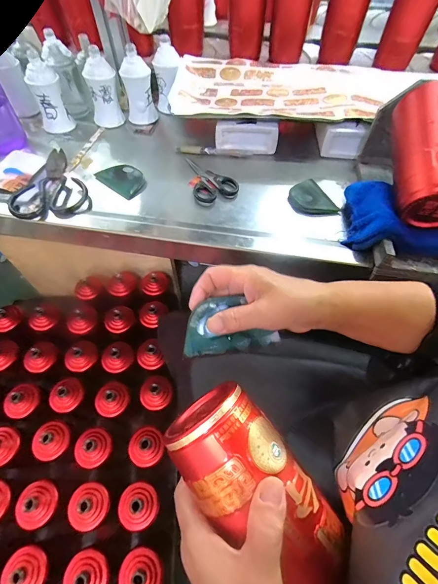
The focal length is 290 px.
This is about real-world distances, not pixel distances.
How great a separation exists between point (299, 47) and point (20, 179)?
2.074 feet

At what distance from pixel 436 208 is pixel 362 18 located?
51.0 centimetres

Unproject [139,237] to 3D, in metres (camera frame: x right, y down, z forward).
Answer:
(-0.109, -0.075, 0.404)

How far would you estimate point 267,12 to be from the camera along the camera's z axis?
644mm

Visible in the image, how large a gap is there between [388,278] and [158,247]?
0.993ft

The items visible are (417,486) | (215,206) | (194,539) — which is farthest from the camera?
(215,206)

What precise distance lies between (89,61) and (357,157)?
1.593 ft

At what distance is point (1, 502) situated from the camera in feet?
1.969

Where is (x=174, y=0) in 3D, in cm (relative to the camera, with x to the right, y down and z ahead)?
(-9.1, -60.3, 60.9)

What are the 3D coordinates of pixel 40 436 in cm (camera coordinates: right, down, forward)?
(-38.8, 31.5, 64.1)

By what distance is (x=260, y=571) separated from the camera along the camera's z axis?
179 millimetres

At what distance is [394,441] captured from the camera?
218mm

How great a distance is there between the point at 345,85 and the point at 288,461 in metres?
0.711

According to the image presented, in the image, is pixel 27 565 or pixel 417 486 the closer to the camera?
pixel 417 486

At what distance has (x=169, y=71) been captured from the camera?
54.0cm

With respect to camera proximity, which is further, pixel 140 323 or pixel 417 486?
pixel 140 323

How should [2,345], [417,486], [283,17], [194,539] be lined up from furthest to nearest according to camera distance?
1. [2,345]
2. [283,17]
3. [194,539]
4. [417,486]

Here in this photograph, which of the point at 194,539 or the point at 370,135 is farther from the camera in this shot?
the point at 370,135

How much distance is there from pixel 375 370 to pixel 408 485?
0.145 meters

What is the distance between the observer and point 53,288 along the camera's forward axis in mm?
984

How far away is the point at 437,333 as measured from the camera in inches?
10.38

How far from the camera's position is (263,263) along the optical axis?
1.327 ft

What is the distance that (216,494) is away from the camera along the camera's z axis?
0.206 metres
